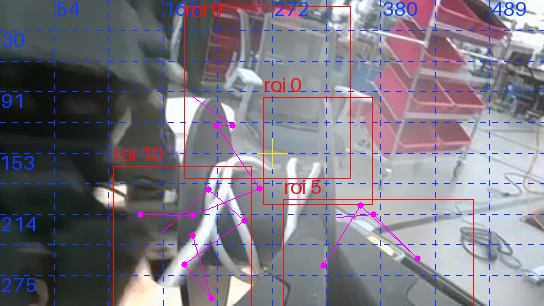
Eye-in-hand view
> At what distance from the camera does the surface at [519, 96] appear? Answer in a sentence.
Relative to the camera, the surface at [519, 96] sits at a depth of 18.6 feet.
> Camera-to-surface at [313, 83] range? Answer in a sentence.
The surface at [313, 83] sits 9.0 feet from the camera.
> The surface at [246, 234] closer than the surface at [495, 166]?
Yes
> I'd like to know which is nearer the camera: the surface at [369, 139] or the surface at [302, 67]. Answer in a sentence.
Between the surface at [369, 139] and the surface at [302, 67], the one that comes first in depth is the surface at [302, 67].
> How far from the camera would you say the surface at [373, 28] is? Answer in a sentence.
Measured from the camera, the surface at [373, 28] is 11.8 feet away.
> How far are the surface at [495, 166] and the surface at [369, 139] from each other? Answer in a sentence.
The actual distance between the surface at [495, 166] and the surface at [369, 139] is close to 6.1 feet.
